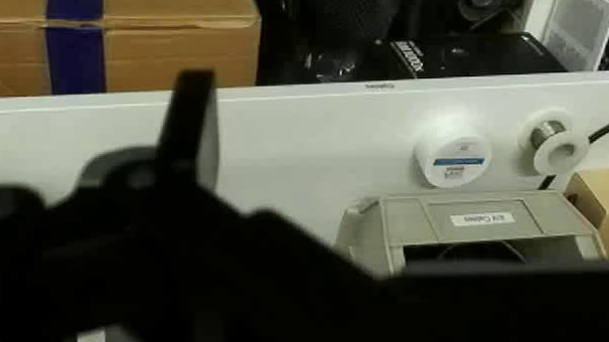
(1) How much is the width of the white spool at pixel column 552, row 143? A rough figure will do.
Solution: Around 5 cm
(2) Estimate the camera's range to the white spool at pixel column 552, row 143. A rough figure will do.
Solution: Around 69 cm
